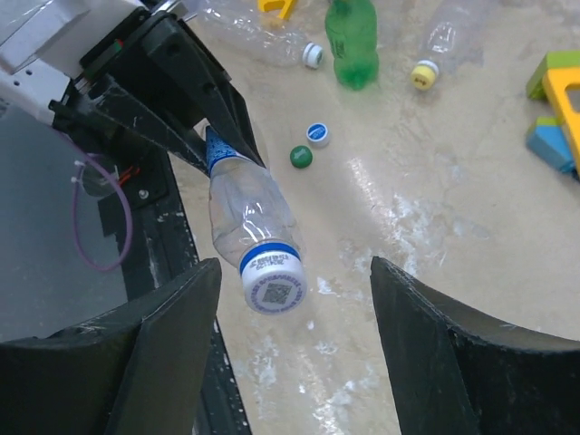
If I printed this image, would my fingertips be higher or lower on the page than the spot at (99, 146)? The fingertips are lower in the image.
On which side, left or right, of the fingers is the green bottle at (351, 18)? Right, that's it.
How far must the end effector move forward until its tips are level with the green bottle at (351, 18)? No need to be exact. 35 cm ahead.
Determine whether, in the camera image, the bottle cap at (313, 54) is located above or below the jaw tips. In the camera image, the bottle cap at (313, 54) is above the jaw tips.
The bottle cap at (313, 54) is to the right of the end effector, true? Yes
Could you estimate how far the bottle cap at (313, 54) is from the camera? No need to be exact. Roughly 51 cm.
